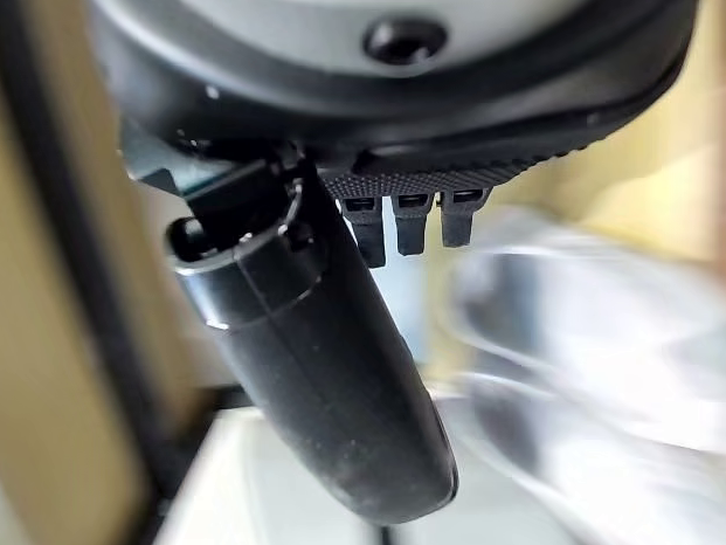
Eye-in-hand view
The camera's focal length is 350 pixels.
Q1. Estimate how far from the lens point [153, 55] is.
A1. ~0.043 m.

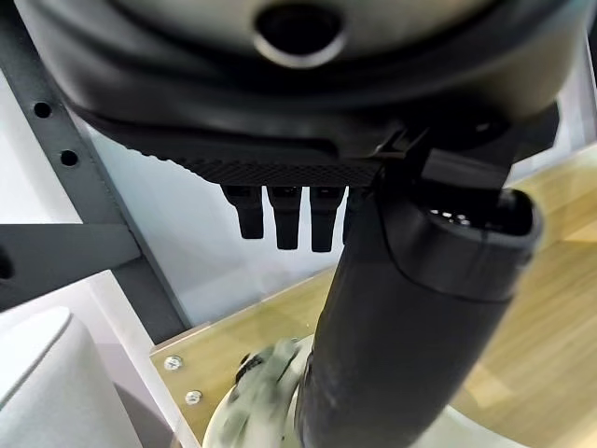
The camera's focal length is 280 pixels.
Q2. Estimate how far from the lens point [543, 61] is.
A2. ~0.044 m.

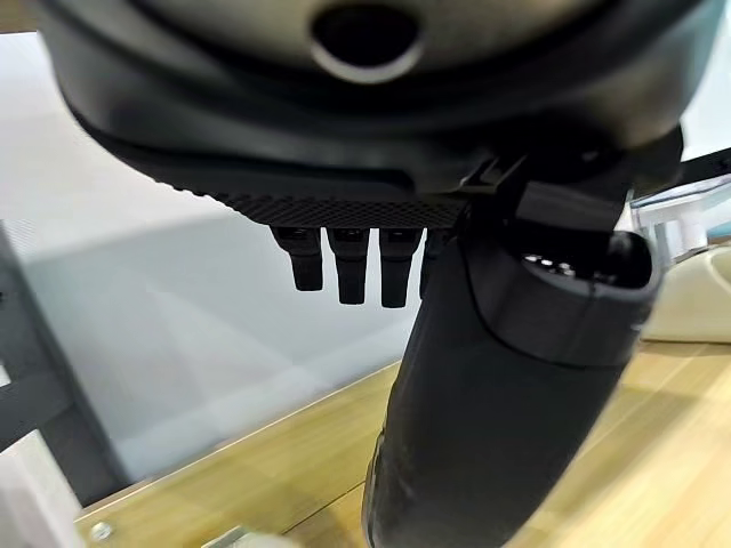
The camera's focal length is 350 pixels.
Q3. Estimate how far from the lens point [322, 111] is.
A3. ~0.049 m.

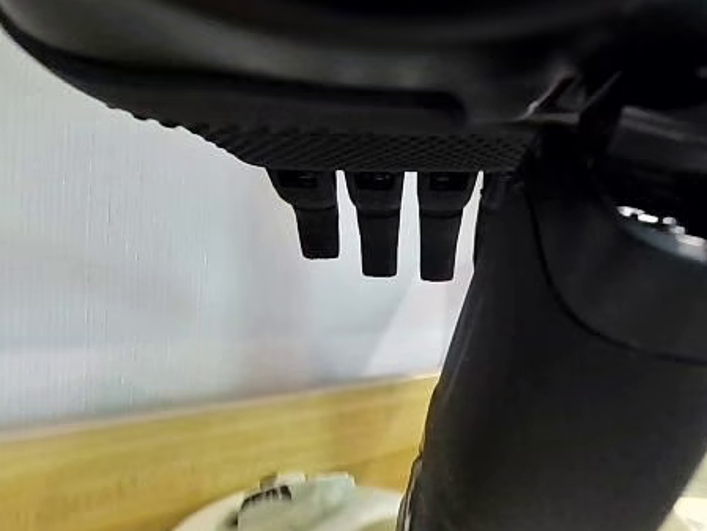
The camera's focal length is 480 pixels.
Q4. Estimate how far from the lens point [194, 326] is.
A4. ~0.257 m.

